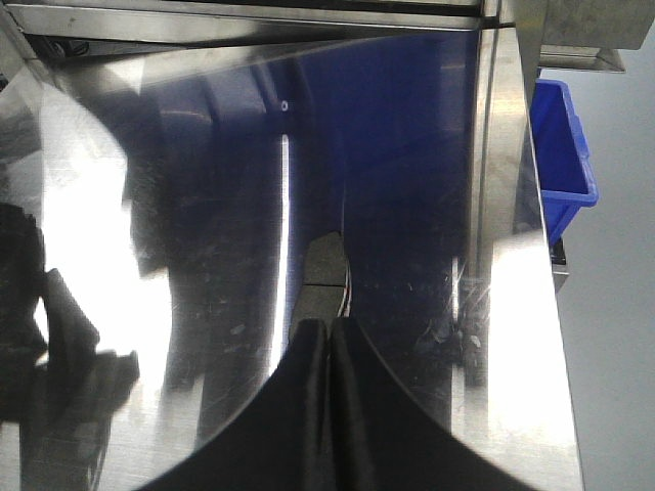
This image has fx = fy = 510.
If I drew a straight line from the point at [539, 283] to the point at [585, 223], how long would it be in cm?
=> 110.1 centimeters.
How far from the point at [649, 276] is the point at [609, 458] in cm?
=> 43.9 centimeters.
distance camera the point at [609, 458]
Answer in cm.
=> 99.0 centimeters.
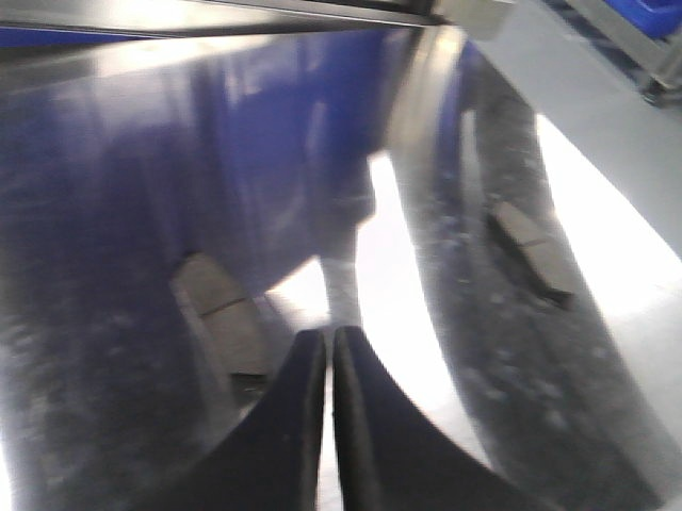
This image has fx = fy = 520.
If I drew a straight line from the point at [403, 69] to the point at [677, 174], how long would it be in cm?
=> 175.2 centimeters.
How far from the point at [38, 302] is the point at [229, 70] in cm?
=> 29.9 centimeters.
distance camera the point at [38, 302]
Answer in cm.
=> 31.5 centimeters.
